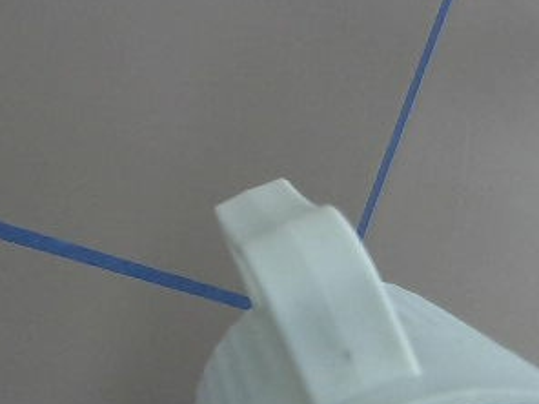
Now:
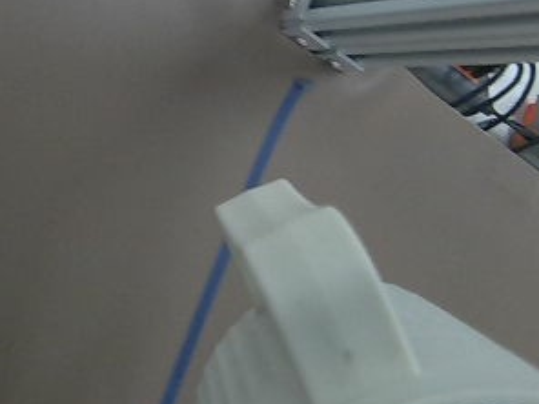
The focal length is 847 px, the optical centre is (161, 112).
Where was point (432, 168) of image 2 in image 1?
out of view
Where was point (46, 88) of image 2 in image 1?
out of view
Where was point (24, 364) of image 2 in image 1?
out of view
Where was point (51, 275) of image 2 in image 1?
out of view
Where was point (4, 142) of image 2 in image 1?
out of view
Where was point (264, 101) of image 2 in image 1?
out of view
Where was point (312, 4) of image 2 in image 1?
out of view
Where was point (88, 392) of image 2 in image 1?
out of view
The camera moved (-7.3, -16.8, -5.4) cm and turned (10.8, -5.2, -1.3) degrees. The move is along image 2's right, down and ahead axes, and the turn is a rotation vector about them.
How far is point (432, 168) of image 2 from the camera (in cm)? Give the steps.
Match in image 1: out of view, so can't triangulate
Depth by eye: about 64.2 cm
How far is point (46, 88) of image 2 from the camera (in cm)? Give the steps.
Match in image 1: out of view, so can't triangulate
Depth by eye: about 48.8 cm
